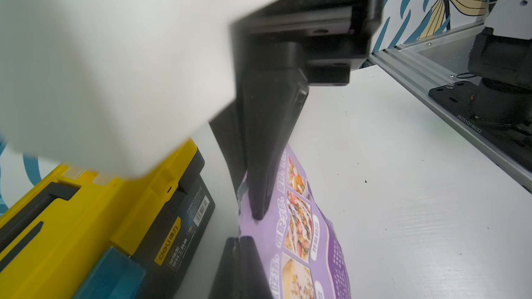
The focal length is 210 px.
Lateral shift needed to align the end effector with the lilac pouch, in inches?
1.6 inches right.
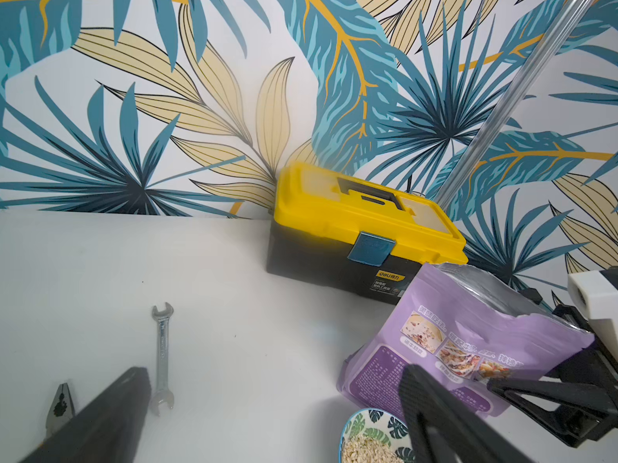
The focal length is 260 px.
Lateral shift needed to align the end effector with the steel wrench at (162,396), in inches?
5.4 inches left.
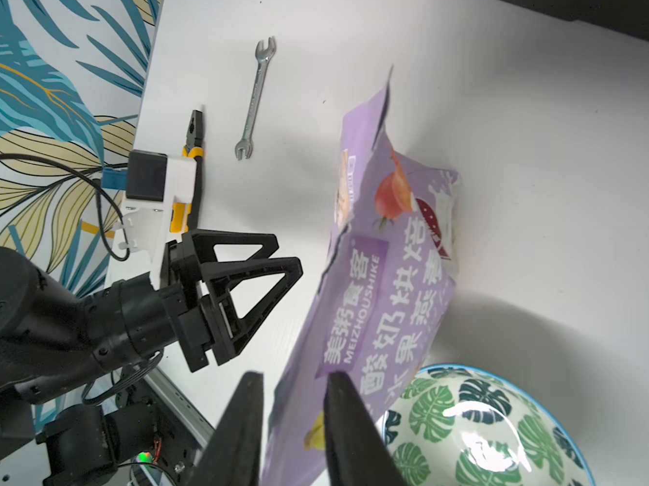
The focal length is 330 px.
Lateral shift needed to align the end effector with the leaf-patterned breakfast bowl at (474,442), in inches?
5.7 inches right.
